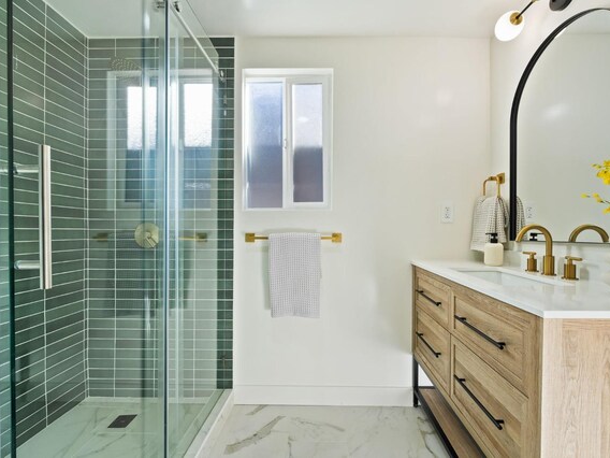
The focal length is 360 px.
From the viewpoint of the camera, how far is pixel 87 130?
1244mm

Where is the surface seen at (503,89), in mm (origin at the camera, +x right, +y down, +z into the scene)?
(1149, -806, 2078)

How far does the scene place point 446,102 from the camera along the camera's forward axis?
2.21 m

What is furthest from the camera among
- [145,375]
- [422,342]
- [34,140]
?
[422,342]

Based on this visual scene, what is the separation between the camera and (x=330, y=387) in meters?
2.22

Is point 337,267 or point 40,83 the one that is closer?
point 40,83

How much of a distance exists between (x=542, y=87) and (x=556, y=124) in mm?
231

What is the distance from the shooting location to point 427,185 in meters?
2.22

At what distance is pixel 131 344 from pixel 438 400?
1.67 m

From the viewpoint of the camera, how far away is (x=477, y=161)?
2213 millimetres

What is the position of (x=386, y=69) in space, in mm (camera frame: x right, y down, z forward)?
(497, -974, 2209)

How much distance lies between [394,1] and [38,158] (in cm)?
174

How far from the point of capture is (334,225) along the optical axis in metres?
2.23

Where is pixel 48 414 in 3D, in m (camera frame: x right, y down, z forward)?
(-0.81, 0.59, 1.17)

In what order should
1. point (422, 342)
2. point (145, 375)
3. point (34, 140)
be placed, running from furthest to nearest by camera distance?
point (422, 342)
point (145, 375)
point (34, 140)

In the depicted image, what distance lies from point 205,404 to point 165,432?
45 cm

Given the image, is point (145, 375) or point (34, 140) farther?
point (145, 375)

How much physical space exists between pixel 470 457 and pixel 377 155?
5.28 feet

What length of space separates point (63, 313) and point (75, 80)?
2.54 ft

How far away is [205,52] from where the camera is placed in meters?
1.98

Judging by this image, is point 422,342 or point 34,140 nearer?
point 34,140

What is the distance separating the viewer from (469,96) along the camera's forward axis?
2.21m

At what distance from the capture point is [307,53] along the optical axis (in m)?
2.22
